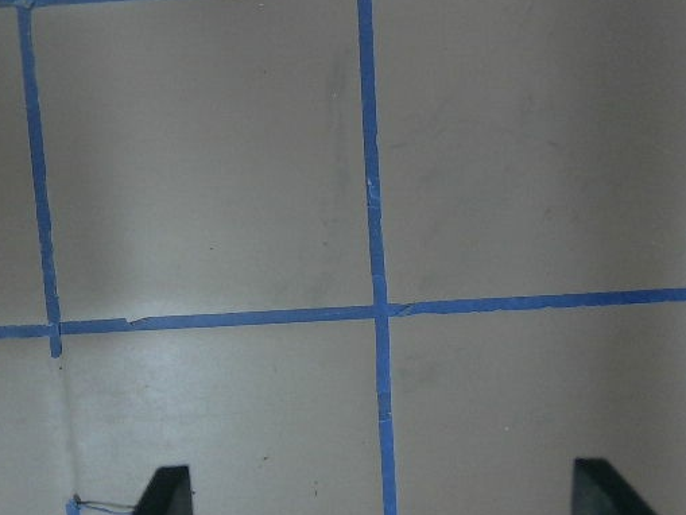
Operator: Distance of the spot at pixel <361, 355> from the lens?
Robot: Looks like 18.6 inches.
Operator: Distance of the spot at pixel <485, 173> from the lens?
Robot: Looks like 17.9 inches.
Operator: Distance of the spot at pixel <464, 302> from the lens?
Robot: Looks like 18.4 inches.
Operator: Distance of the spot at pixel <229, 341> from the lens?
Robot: Looks like 18.6 inches.
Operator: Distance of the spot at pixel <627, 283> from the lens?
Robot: Looks like 18.3 inches.
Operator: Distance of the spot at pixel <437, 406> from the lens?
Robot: Looks like 18.8 inches.
